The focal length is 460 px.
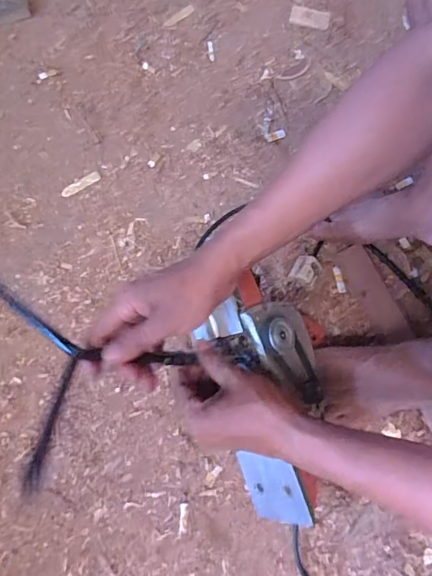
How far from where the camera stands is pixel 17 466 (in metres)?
0.600

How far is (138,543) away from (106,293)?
0.299 meters

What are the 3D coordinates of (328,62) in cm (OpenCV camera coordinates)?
(18.6, -37.3, 71.6)

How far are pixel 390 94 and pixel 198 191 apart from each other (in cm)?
38.3

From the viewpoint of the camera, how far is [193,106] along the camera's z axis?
0.696m

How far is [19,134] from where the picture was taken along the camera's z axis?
2.254ft

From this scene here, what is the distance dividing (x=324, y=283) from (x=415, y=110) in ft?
1.133

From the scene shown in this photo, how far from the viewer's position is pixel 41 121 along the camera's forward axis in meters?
0.692

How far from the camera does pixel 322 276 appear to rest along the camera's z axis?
0.645m

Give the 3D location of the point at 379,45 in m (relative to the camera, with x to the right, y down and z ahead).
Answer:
(0.275, -0.406, 0.724)

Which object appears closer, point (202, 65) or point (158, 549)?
point (158, 549)

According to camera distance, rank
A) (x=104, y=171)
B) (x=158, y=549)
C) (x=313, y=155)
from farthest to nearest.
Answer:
(x=104, y=171)
(x=158, y=549)
(x=313, y=155)

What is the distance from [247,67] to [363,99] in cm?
44.9

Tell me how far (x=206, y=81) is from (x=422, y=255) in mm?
422

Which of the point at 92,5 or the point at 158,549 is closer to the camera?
the point at 158,549

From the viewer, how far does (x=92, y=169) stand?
67.2 cm

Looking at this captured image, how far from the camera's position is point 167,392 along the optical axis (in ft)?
2.019

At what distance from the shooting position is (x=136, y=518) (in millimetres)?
594

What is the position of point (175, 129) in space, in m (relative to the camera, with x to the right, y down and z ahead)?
(-0.063, -0.249, 0.688)

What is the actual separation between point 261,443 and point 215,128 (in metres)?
0.466

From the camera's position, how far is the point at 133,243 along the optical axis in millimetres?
647

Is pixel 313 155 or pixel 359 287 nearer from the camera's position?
pixel 313 155

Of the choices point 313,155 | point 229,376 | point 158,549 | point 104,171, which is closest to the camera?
point 313,155
